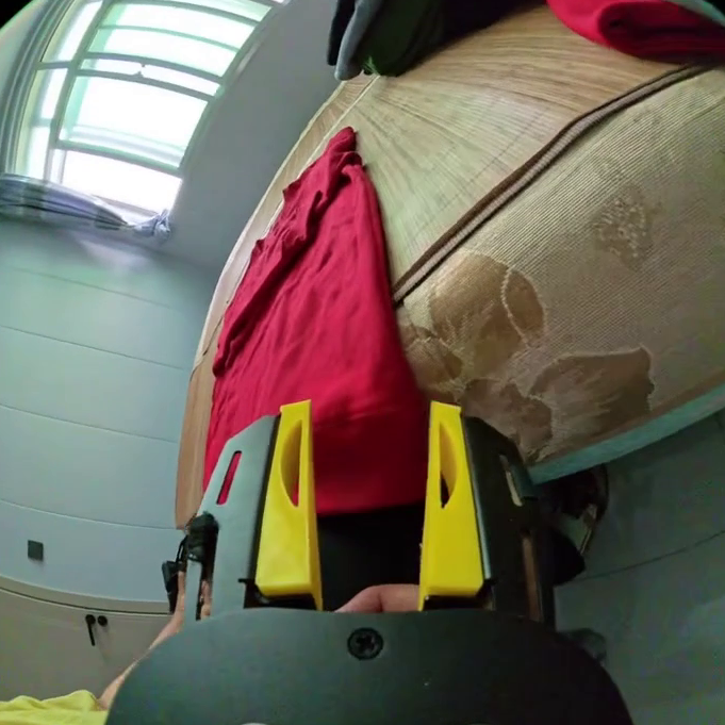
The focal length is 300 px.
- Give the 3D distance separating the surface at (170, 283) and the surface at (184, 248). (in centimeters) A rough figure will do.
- 43 centimeters
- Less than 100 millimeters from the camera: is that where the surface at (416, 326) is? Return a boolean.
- false
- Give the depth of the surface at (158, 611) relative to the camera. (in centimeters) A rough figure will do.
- 117 centimeters
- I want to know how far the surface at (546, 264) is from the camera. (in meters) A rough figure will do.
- 0.15 meters
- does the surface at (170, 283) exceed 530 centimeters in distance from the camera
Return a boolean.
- false
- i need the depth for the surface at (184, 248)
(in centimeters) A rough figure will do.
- 273 centimeters
